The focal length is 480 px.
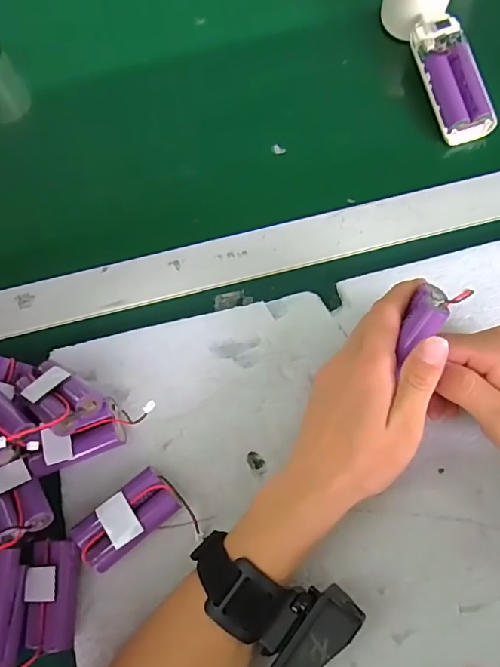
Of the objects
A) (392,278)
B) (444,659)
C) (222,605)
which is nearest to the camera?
(222,605)

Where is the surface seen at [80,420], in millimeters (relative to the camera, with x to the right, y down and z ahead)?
(-112, 59, 325)

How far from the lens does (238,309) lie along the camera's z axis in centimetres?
37.0

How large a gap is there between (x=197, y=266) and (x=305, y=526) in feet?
0.727

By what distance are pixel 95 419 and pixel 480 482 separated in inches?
10.37

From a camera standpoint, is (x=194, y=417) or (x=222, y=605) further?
(x=194, y=417)

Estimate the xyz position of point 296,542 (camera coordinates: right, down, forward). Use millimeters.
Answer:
(26, 117, 260)

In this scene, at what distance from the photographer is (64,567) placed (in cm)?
30.9

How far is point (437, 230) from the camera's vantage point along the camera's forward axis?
1.248ft

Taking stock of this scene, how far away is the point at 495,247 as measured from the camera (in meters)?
0.358

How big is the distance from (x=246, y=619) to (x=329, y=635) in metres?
0.049

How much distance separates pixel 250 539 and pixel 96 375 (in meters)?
0.171

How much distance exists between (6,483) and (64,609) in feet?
0.295

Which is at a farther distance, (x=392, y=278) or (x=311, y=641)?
(x=392, y=278)

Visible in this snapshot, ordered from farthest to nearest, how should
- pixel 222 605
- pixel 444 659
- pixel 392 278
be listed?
pixel 392 278 → pixel 444 659 → pixel 222 605

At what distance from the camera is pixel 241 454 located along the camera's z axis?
33.6 centimetres

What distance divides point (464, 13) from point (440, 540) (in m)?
0.749

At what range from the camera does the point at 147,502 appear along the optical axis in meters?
0.315

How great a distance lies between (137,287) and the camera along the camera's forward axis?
0.400 metres

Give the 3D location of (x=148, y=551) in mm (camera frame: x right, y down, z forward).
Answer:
(-67, 145, 314)

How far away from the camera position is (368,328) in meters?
0.278

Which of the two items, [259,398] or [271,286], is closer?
[259,398]

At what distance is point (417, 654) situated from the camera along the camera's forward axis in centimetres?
27.9
